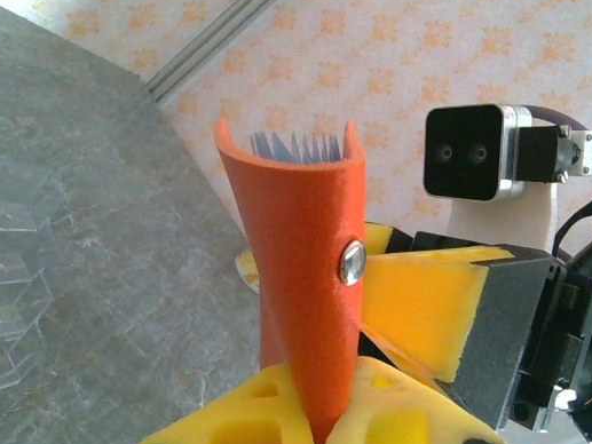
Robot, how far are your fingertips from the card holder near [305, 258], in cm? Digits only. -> 4.5
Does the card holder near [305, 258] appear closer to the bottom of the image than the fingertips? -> no
